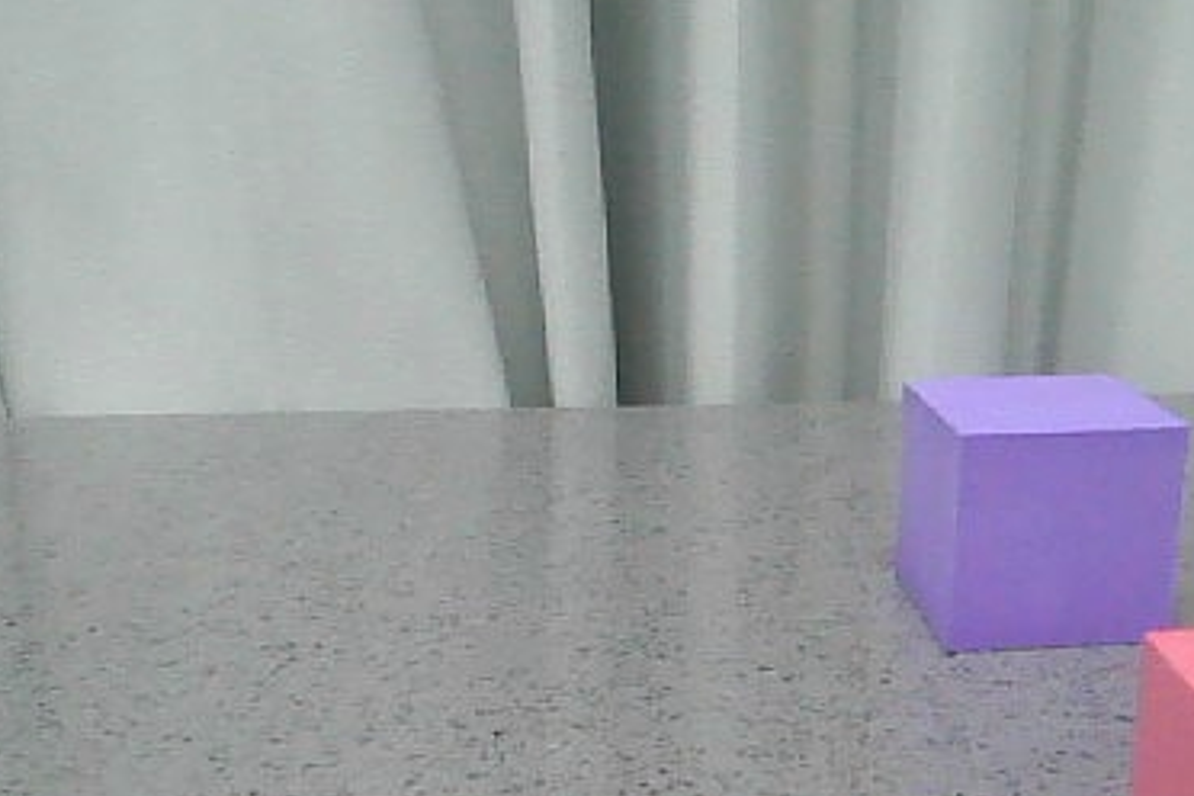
Could you tell me the width of the purple cube (centimeters)? Just the number.
=> 7.6
